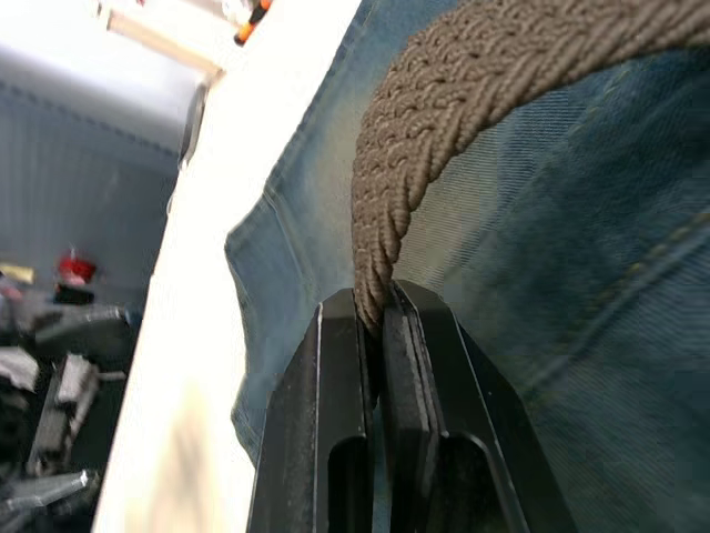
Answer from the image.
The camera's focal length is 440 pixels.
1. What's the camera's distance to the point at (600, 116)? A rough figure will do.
104 mm
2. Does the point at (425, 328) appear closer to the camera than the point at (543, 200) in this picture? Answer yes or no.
yes
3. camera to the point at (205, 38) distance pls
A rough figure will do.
646 mm
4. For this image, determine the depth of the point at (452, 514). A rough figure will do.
60 mm
